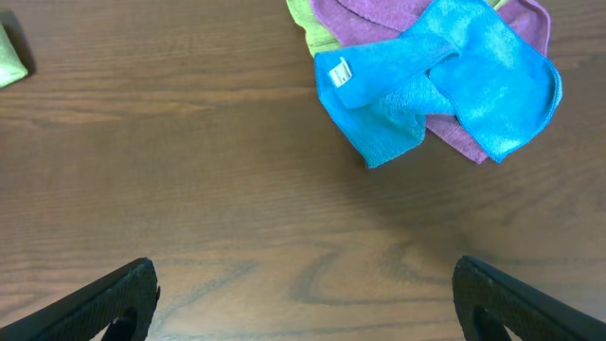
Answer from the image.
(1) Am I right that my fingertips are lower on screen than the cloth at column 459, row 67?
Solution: Yes.
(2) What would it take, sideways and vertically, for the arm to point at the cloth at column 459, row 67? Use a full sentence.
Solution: For a straight-on approach to the cloth at column 459, row 67, shift the end effector 183 millimetres to the right and 31 millimetres up.
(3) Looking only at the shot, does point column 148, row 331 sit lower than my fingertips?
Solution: Yes.
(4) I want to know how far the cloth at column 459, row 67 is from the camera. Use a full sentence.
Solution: In this image, the depth of the cloth at column 459, row 67 is roughly 355 millimetres.
